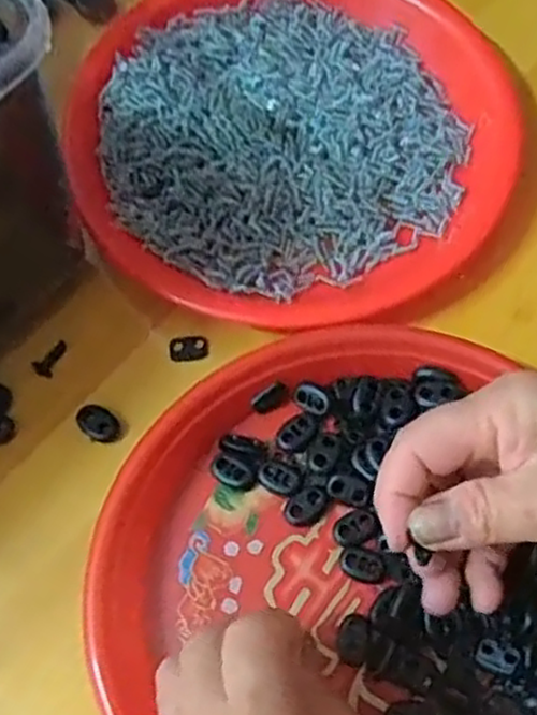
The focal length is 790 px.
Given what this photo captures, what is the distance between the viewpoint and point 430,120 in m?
0.452

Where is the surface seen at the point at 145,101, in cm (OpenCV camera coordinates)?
(-6.1, -12.7, 44.5)

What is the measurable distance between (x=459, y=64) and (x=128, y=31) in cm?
18.0

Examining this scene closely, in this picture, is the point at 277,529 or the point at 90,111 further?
the point at 90,111

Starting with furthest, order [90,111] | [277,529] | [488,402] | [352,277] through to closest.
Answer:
[90,111]
[352,277]
[277,529]
[488,402]

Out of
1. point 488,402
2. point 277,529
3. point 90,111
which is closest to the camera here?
point 488,402

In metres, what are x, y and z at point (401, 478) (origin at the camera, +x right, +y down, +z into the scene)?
(0.046, 0.042, 0.270)

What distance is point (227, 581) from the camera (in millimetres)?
348

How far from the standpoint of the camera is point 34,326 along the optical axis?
1.352ft

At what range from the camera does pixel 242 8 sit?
0.488 m

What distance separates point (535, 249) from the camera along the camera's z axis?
1.423 ft

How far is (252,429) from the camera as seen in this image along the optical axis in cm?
37.7

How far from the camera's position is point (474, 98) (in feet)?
1.475

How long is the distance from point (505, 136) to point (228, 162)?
0.473 ft

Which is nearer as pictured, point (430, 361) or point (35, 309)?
point (430, 361)

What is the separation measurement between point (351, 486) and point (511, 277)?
0.157m

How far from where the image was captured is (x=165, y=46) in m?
0.464

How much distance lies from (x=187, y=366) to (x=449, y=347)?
0.129 meters

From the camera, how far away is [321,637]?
13.09 inches

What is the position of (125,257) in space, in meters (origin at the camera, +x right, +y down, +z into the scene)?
(-0.068, -0.046, 0.411)

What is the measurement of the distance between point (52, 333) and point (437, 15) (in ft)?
0.891

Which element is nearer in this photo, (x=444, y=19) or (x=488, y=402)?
(x=488, y=402)

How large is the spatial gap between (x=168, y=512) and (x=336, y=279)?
14.6 cm
